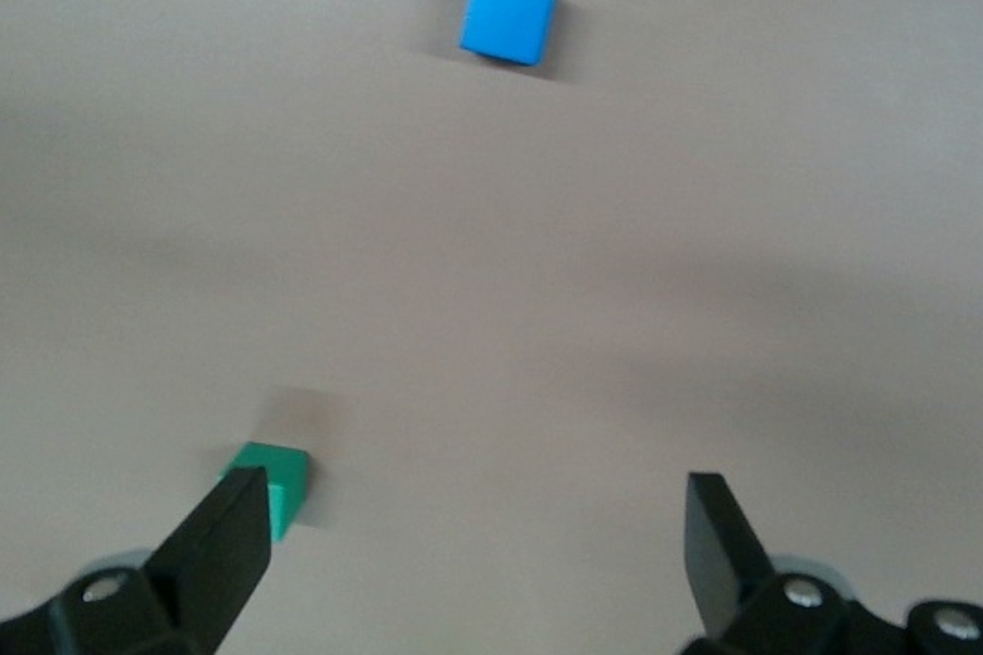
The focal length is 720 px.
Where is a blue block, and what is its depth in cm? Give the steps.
Position in the image: (509, 13)
Endpoints: (468, 8), (549, 26)
Apparent span = sqrt((549 - 468)^2 + (26 - 8)^2) = 83 px
Actual span ≈ 5.0 cm
Distance = focal length * actual span / apparent span = 720 * 5.0 / 83 = 43.4 cm
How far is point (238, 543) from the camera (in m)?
0.13
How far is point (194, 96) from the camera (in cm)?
49.7
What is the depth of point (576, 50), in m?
0.48
